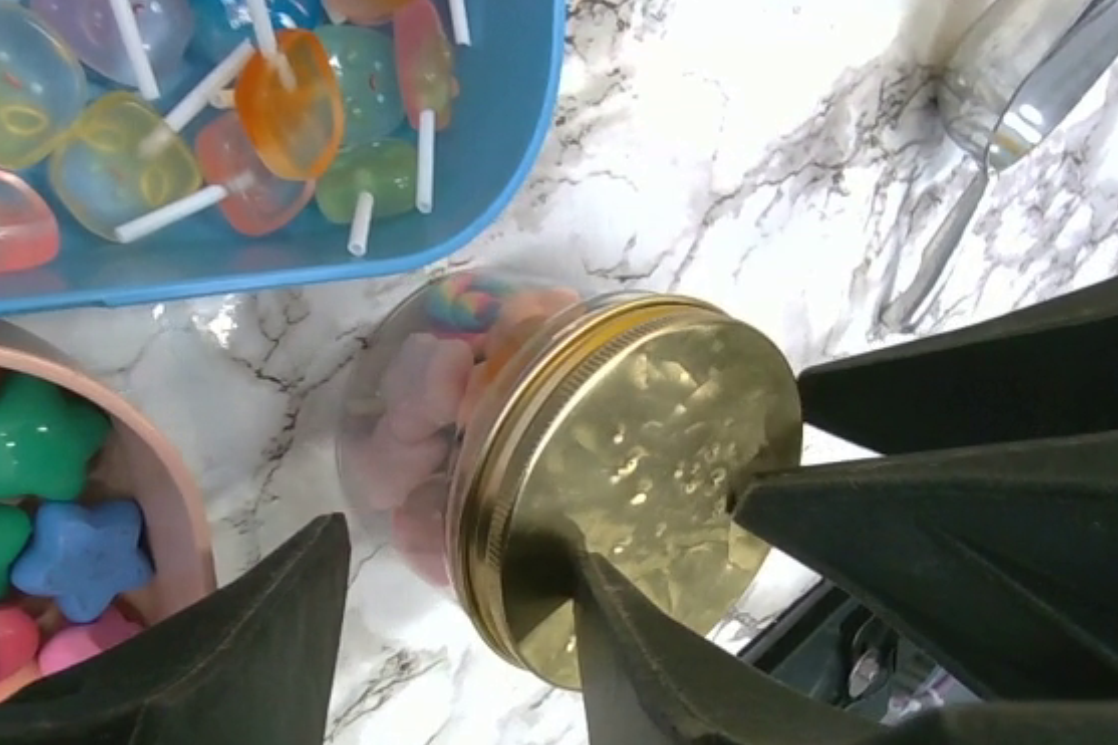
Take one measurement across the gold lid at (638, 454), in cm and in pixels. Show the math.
Real span ≈ 7.7 cm
Endpoints: (523, 665), (718, 310)
Apparent span = √((718 − 523)² + (665 − 310)²) = 405 px
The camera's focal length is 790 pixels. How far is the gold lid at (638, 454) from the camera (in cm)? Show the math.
Depth = focal length × real span / apparent span = 790 × 7.7 / 405 = 15.0 cm
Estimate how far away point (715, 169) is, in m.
0.24
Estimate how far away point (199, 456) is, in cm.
16.8
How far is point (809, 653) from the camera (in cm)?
38.5
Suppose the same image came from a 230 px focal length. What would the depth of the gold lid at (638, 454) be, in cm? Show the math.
Depth = focal length × real span / apparent span = 230 × 7.7 / 405 = 4.4 cm
